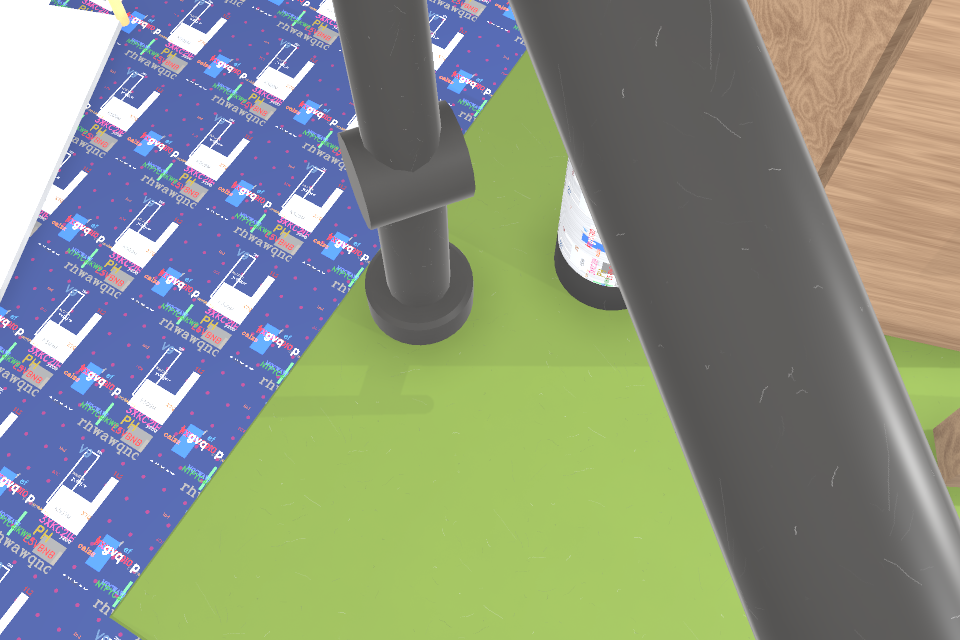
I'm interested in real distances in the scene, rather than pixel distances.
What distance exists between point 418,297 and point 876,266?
1.053 ft

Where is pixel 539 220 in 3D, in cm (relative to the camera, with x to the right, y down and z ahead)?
(4.8, -8.1, 82.5)

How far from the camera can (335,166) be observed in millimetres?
1576

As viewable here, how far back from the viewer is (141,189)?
1.556m

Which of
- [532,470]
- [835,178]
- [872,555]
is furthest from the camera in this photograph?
[532,470]

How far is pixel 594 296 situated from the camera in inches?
30.50

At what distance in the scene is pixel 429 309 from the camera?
0.751m

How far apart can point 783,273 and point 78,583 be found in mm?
1294

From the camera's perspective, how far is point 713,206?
0.199m

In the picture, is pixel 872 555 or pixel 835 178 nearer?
pixel 872 555

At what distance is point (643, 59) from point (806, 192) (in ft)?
0.139

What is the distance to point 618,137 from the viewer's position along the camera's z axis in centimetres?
20.6

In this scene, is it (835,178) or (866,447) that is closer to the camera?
(866,447)

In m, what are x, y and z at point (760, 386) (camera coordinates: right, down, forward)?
(0.055, 0.013, 0.197)

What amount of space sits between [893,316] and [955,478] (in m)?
0.124

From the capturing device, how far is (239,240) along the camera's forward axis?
59.80 inches

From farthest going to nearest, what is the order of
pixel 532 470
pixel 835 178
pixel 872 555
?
pixel 532 470 > pixel 835 178 > pixel 872 555

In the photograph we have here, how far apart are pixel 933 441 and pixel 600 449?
0.245m

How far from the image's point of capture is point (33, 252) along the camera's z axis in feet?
4.950

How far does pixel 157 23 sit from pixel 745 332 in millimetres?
1685

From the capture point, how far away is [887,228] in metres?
0.657

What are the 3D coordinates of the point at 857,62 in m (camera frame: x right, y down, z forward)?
(0.210, -0.143, 0.563)

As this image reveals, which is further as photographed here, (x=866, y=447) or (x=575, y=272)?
(x=575, y=272)
